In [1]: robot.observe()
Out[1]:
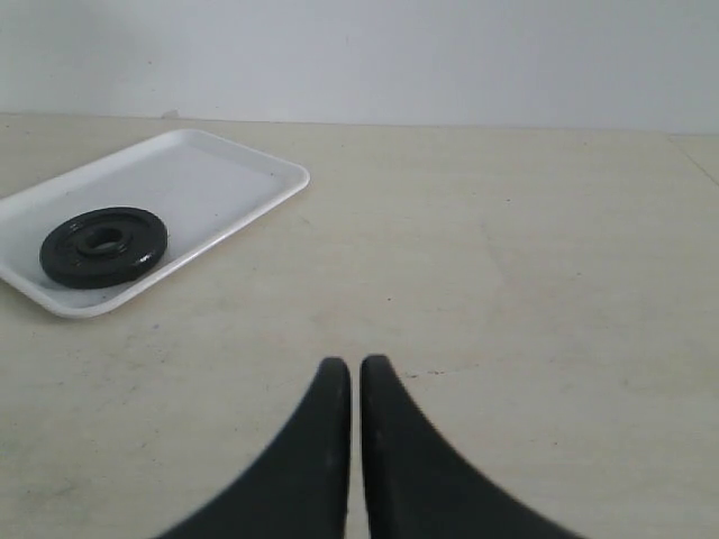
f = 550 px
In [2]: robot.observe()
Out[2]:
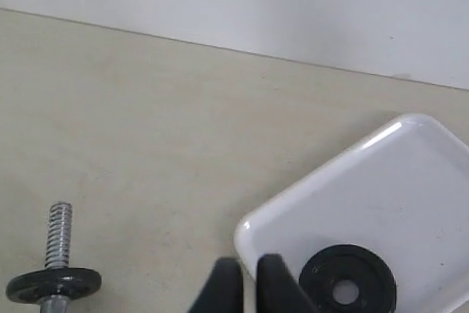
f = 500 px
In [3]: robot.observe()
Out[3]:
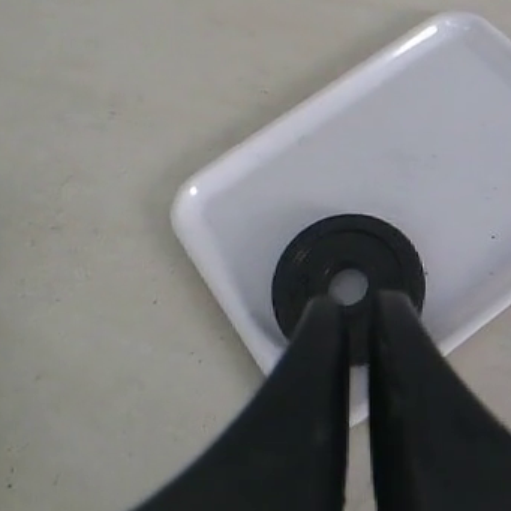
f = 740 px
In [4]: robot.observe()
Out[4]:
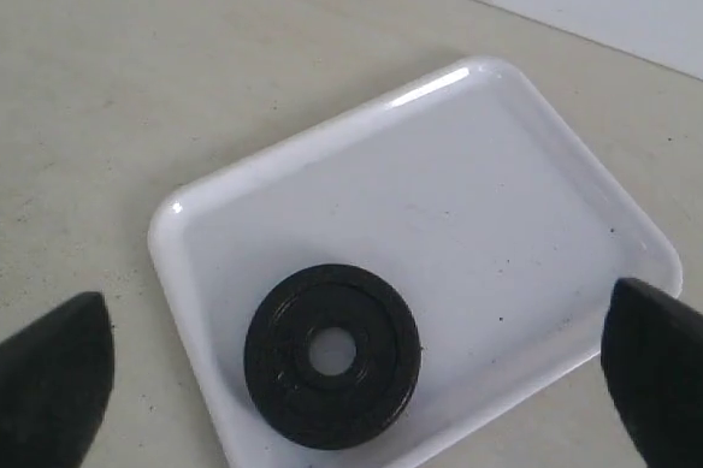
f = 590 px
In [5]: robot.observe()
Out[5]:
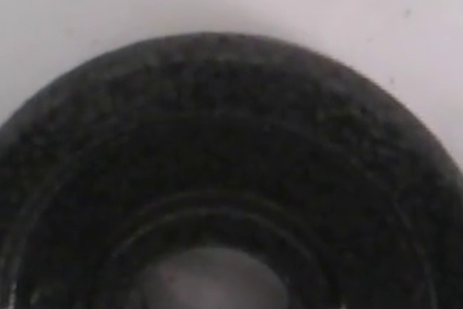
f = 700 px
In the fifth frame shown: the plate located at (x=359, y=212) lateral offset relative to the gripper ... right: 0.7 inches
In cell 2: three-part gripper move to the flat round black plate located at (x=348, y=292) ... right: 4.0 inches, down: 8.9 inches, forward: 12.4 inches
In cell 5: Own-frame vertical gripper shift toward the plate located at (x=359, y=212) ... up
